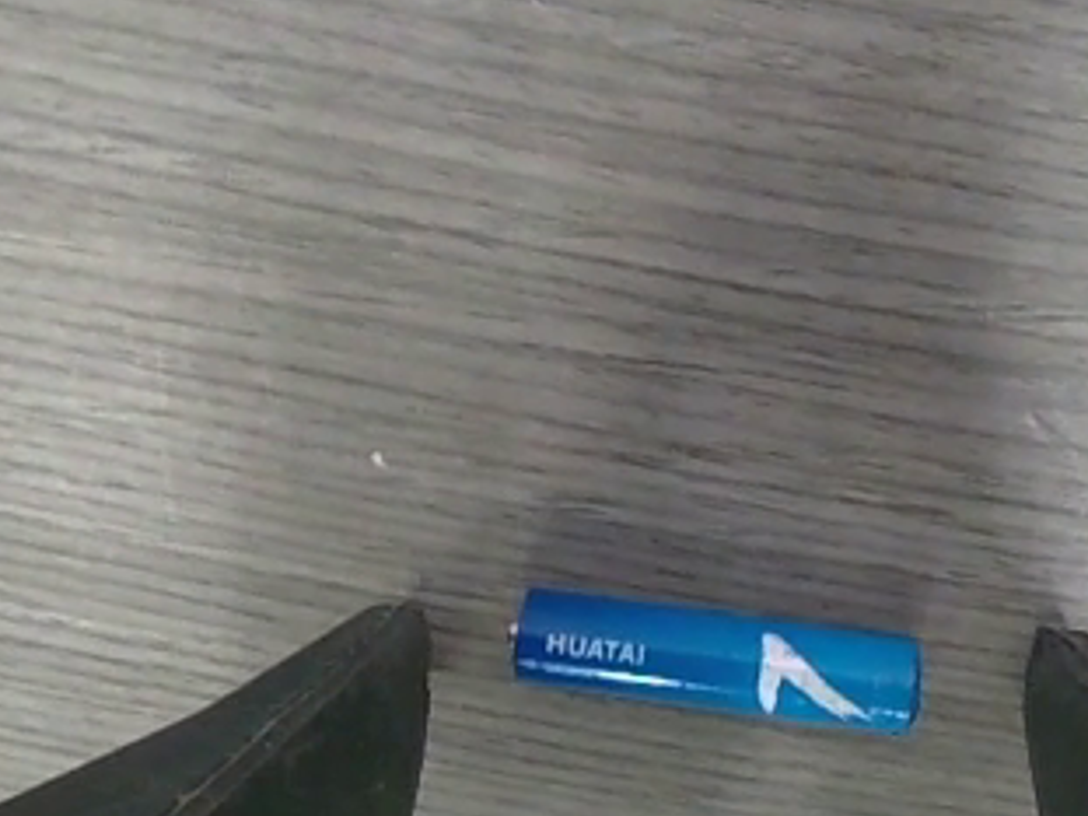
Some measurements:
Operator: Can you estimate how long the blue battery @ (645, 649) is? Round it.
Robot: 4 centimeters.
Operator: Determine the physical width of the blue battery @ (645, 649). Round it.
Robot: 1 centimeter.
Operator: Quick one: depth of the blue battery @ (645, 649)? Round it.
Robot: 14 centimeters.
